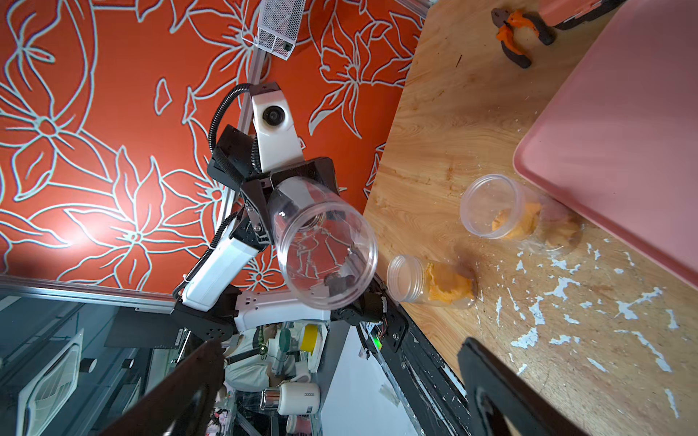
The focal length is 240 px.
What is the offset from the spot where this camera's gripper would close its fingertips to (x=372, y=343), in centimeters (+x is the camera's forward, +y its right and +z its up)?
(50.8, 7.5, -25.1)

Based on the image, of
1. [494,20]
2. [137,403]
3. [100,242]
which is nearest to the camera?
[137,403]

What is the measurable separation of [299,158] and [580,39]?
396mm

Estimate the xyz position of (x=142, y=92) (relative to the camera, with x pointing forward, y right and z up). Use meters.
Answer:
(0.606, -0.496, 0.279)

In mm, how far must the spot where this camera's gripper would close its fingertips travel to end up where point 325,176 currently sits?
198

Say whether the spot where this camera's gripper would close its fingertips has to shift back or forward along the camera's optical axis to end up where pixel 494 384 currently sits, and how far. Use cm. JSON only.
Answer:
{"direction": "back", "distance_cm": 2.0}

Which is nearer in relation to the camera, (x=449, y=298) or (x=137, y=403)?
(x=137, y=403)

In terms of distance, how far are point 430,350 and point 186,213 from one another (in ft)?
2.317

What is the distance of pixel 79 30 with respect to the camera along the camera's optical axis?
0.546 meters

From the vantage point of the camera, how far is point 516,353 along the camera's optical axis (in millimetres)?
310

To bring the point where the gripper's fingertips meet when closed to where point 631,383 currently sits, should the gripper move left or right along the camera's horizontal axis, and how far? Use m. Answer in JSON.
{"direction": "right", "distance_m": 0.261}

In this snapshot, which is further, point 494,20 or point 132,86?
point 132,86

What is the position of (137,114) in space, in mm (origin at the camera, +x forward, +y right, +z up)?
(615, -516, 230)

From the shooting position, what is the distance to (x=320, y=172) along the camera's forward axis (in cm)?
27.4

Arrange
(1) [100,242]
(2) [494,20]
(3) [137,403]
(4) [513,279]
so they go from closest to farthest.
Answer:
(3) [137,403] → (4) [513,279] → (2) [494,20] → (1) [100,242]

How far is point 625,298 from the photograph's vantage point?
23.5cm

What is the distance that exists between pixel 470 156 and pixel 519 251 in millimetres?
188

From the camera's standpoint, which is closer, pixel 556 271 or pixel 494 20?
pixel 556 271

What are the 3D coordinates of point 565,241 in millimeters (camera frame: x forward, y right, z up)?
(278, 256, -31)

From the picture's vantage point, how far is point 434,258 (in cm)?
47.8

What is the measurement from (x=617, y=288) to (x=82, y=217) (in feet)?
3.389

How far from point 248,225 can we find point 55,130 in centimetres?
59.6

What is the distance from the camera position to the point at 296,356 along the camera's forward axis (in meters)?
1.174

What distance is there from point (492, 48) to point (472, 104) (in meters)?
0.096

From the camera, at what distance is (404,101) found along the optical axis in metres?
0.726

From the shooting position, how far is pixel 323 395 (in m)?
0.799

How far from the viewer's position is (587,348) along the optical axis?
0.823ft
